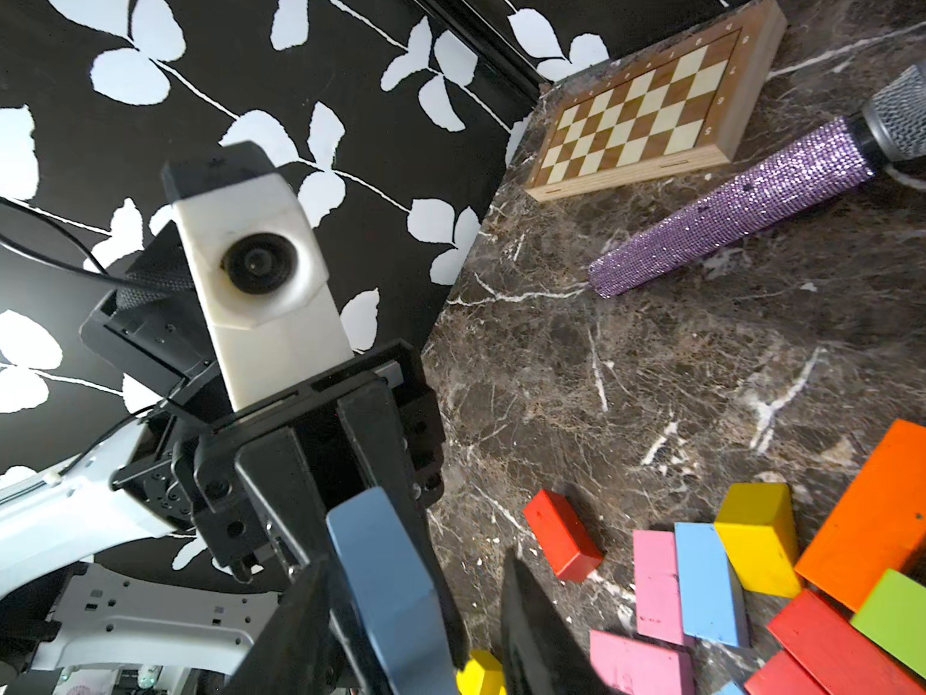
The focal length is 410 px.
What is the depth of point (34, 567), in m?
0.258
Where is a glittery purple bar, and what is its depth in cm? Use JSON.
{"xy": [814, 170], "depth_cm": 25.3}
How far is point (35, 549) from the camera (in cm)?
25.2
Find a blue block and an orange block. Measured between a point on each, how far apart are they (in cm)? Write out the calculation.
Blue block: pixel (709, 587), depth: about 24.1 cm
Orange block: pixel (572, 552), depth: about 30.7 cm
Difference in the image plane: about 5.7 cm
Depth difference = 30.7 - 24.1 = 6.6 cm
Straight-line distance = sqrt(difference in the image plane^2 + depth difference^2) = sqrt(5.7^2 + 6.6^2) = 8.7 cm
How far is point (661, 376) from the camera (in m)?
0.327
